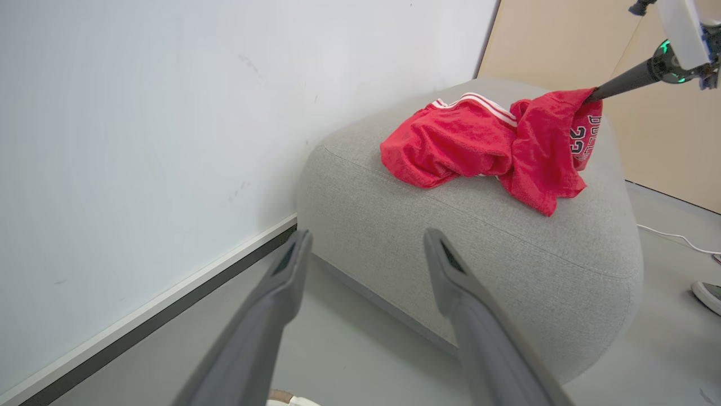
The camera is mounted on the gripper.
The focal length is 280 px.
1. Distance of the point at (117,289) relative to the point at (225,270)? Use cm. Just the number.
20
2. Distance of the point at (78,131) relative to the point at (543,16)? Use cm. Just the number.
149
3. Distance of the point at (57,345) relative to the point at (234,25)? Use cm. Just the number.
55
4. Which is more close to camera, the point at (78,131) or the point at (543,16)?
point at (78,131)
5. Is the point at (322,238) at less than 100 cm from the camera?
yes
